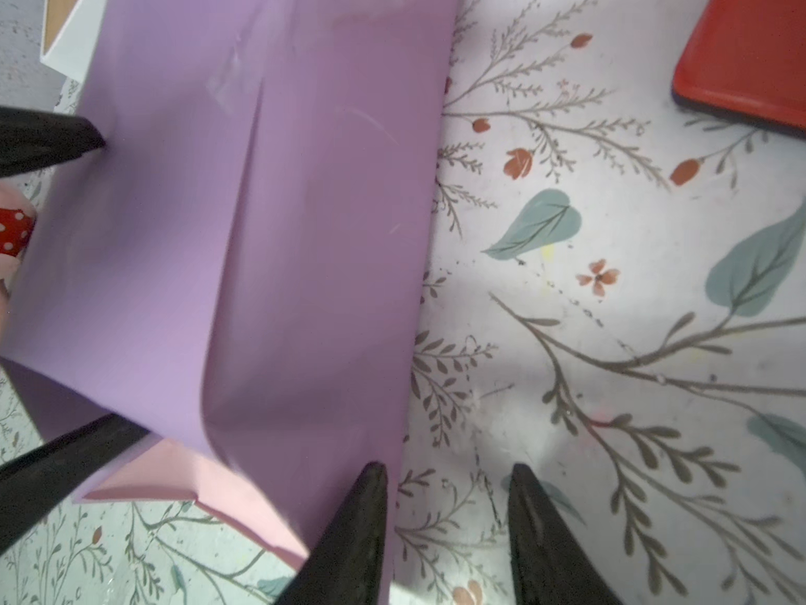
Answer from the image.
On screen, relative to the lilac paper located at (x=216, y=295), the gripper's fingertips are lower.
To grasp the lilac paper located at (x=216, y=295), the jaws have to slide left.
